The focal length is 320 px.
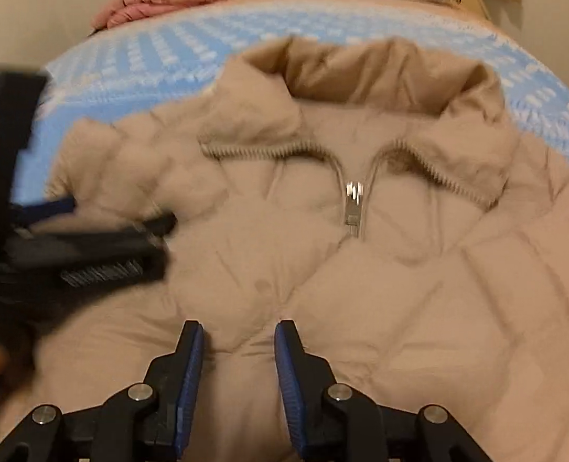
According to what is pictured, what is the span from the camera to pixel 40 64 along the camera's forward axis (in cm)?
139.2

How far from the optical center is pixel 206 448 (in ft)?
0.280

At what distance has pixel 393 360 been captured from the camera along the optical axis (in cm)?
10.9

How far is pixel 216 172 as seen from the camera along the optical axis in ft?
0.713

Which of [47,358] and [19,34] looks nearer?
[47,358]

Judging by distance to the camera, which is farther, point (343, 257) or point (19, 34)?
point (19, 34)

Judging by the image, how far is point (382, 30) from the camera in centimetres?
52.6

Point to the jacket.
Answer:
[416,296]

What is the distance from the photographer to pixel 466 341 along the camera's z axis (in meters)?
0.122

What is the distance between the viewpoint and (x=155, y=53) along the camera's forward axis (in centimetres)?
51.9

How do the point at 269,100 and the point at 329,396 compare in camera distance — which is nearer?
the point at 329,396

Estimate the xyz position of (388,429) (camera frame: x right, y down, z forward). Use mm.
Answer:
(28, 48, 66)

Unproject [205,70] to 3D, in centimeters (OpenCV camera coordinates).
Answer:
(-10.4, -23.2, 40.9)

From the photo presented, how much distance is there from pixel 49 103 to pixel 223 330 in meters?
0.584

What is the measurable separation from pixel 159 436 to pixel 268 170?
0.185 m

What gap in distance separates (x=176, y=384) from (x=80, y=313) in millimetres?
89

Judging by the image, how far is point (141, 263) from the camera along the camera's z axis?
0.142 meters

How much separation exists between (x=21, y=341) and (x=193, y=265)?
9.8 centimetres
